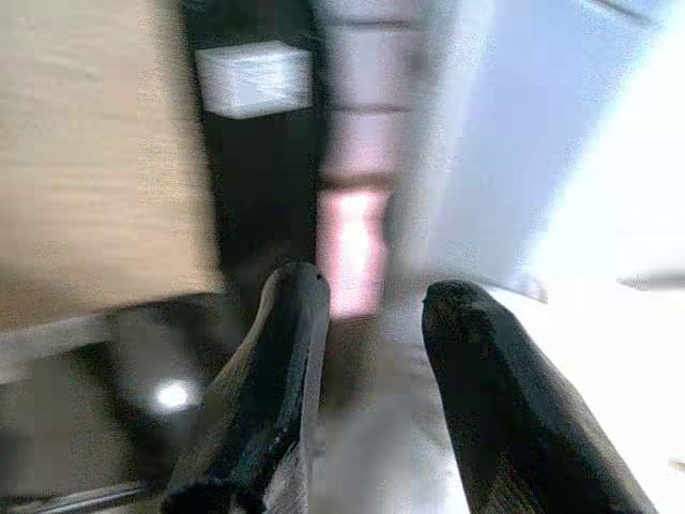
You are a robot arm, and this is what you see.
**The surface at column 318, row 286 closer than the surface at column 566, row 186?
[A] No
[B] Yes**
B

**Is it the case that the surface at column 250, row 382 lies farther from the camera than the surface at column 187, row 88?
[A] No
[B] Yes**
A

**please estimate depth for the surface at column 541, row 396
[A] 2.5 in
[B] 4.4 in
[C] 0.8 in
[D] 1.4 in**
A

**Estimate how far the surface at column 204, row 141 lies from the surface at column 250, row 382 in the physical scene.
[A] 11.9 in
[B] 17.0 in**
A

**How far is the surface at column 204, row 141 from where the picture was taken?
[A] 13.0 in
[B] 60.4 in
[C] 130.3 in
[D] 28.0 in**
A

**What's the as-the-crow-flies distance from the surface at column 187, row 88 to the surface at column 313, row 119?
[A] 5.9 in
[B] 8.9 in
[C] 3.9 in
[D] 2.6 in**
C

